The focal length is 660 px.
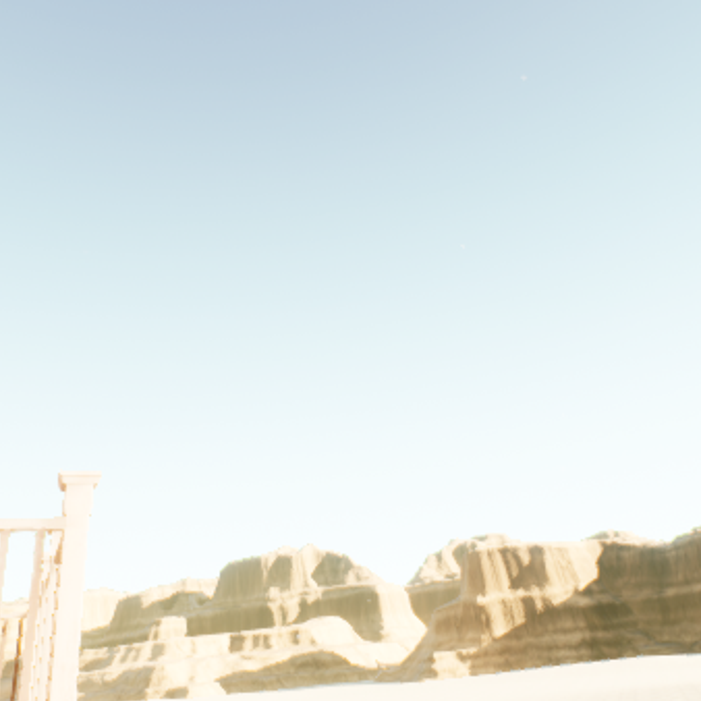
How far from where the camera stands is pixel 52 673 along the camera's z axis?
2.46 meters

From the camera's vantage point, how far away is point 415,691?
7367 centimetres

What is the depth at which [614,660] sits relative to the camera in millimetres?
79599

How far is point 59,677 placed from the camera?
2466 mm

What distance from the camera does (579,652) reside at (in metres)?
87.0

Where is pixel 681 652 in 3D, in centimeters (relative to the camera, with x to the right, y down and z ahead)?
(3708, 3342, 8382)

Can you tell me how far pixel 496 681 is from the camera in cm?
7580

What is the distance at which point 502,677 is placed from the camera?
256ft

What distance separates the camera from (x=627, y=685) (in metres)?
56.7

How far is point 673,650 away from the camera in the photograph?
278ft
